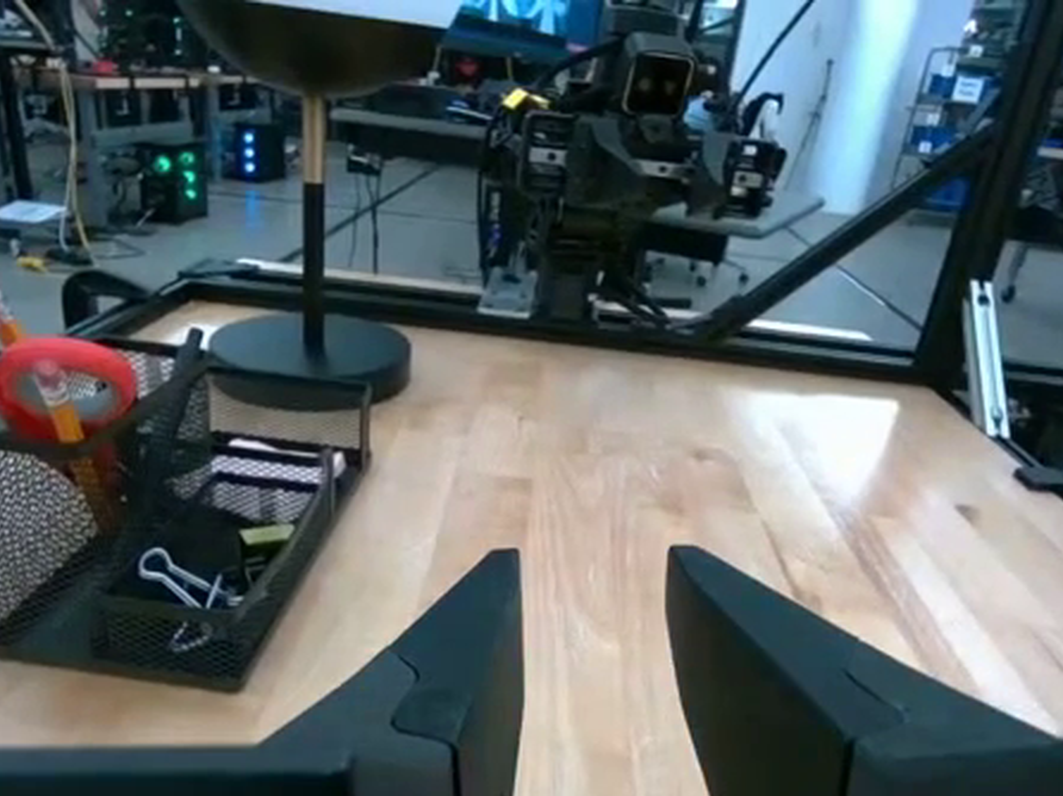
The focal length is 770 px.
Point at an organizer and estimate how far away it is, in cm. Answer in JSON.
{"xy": [218, 465], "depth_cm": 37.2}
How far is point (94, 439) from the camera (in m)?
0.263
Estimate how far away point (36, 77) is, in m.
3.888
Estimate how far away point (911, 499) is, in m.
0.516
